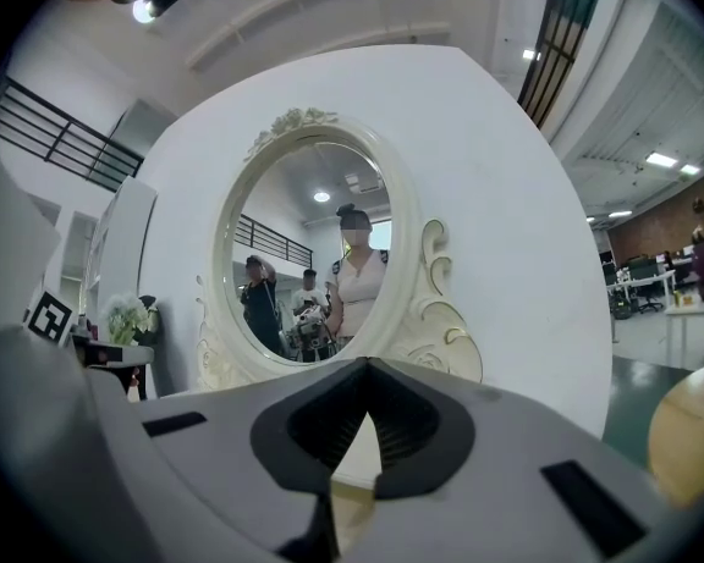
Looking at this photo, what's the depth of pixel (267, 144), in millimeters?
436 mm.
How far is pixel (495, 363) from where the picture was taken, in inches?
9.4 in.
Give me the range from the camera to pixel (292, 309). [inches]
15.8 in.
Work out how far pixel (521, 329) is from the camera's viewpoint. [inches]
9.3 in.
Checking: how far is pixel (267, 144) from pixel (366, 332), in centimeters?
56.6 cm.
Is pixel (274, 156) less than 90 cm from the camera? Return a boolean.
True
